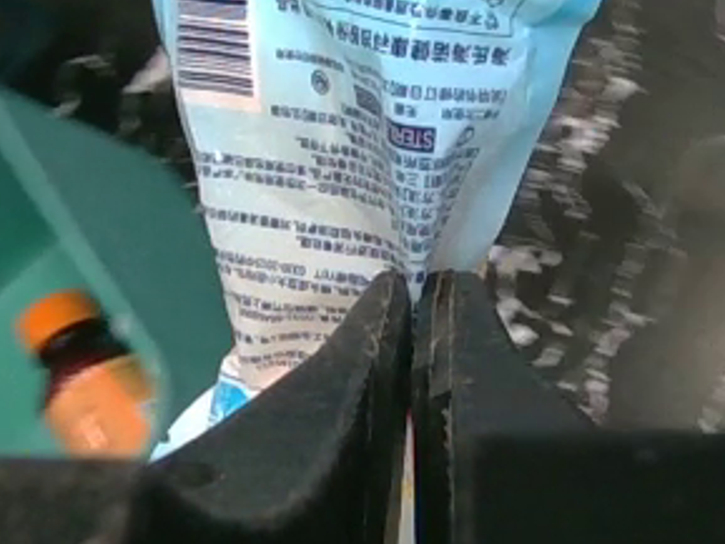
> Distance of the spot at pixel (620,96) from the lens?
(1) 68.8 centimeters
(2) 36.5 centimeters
2
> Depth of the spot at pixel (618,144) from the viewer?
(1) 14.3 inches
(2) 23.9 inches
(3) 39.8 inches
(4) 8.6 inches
1
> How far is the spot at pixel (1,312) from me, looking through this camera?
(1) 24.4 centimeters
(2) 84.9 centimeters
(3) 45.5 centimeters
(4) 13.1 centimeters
3
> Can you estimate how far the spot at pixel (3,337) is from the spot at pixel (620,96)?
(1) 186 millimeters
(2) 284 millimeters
2
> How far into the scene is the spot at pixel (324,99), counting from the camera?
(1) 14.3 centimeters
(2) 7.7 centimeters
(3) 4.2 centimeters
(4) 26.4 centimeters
1
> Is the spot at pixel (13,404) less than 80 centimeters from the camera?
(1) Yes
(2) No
1
